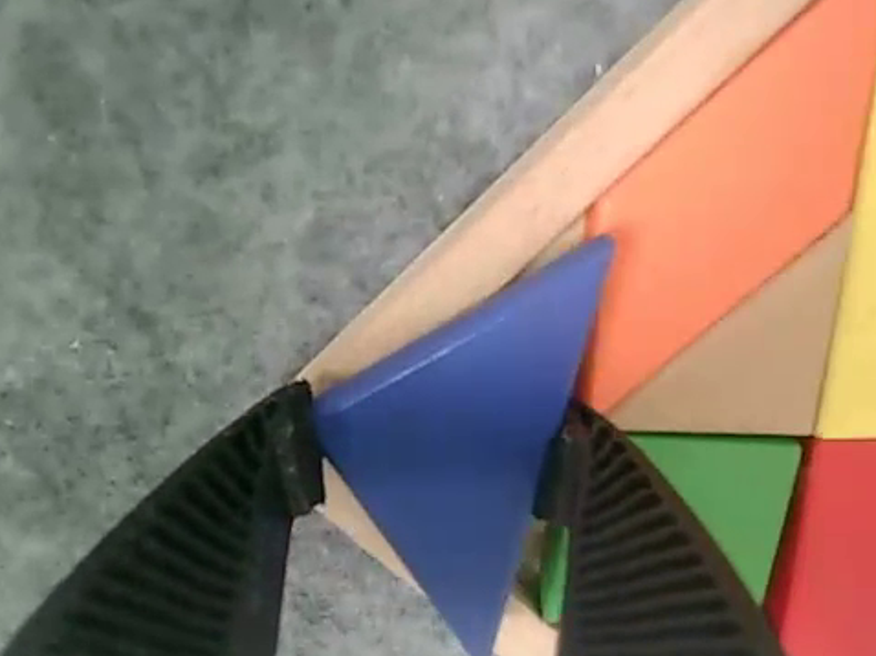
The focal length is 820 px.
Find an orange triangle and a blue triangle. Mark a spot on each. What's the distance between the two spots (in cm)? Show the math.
Orange triangle: at (743, 164), depth ≈ 11.1 cm
Blue triangle: at (459, 402), depth ≈ 11.4 cm
Offset in the image plane ≈ 5.0 cm
Depth offset = 11.4 − 11.1 = 0.3 cm
Distance = √(offset in the image plane² + depth offset²) = √(5.0² + 0.3²) = 5.0 cm
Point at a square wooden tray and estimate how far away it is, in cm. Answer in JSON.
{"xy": [706, 57], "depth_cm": 10.8}
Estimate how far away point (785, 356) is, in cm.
12.0
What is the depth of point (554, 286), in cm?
11.0
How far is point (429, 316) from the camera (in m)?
0.118
